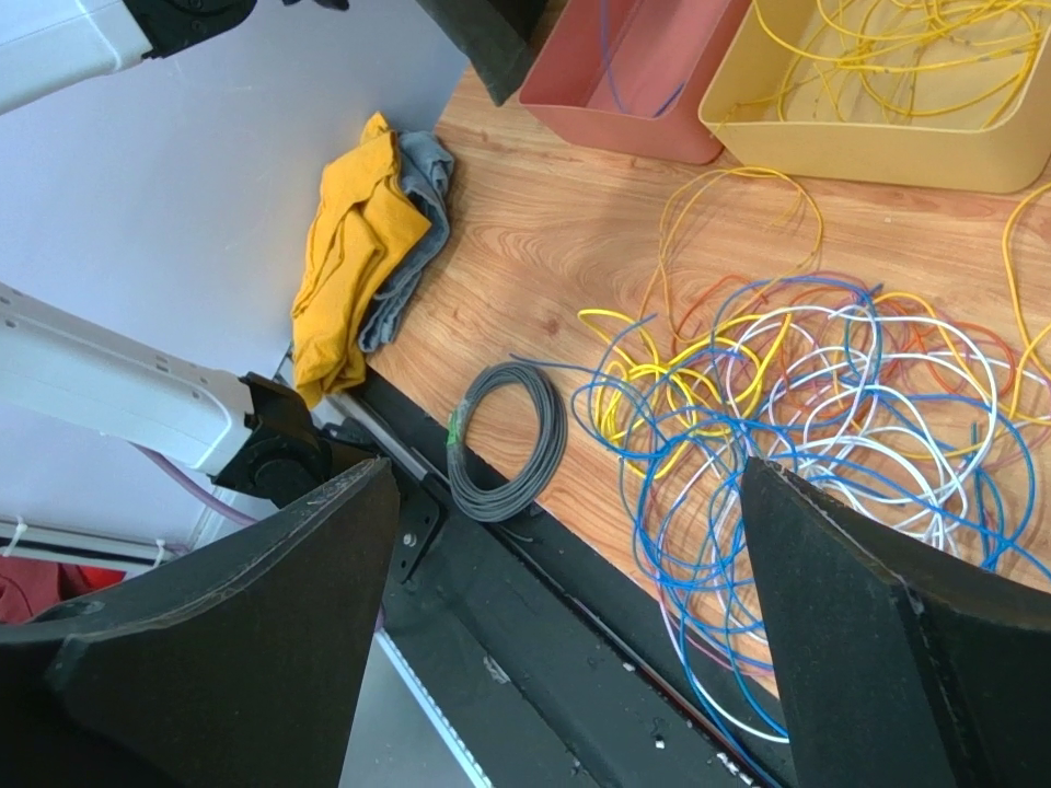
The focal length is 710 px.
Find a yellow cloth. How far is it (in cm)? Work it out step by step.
Pixel: (370, 226)
Edges: (331, 392), (391, 132)
Apparent span = sqrt((391 - 331)^2 + (392 - 132)^2) = 267 px
Actual span ≈ 27.0 cm
Distance from the camera = focal length * actual span / apparent span = 710 * 27.0 / 267 = 71.8 cm
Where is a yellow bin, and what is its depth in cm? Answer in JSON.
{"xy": [856, 127], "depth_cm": 35.1}
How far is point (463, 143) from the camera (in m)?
0.73
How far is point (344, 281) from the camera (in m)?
0.68
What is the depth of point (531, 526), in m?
0.51
